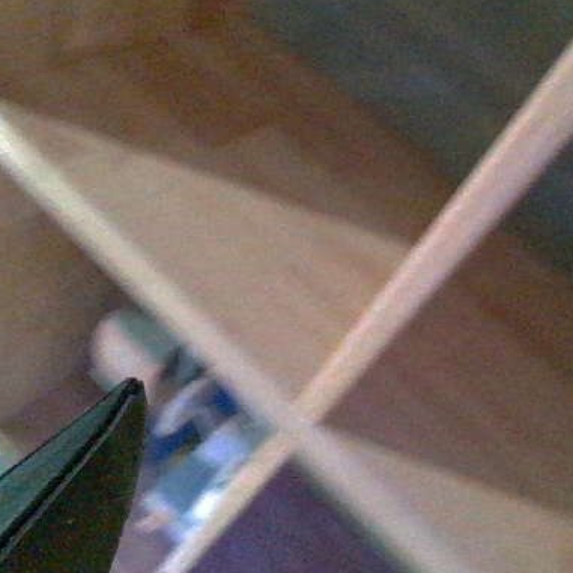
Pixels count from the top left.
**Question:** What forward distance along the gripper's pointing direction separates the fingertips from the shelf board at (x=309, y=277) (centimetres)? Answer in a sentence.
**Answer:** Along the tool axis, the shelf board at (x=309, y=277) sits beyond the tool tip by 29 cm.

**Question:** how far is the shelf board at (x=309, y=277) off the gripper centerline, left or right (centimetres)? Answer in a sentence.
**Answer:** To line the gripper up with the shelf board at (x=309, y=277), it needs to move 3 cm left.

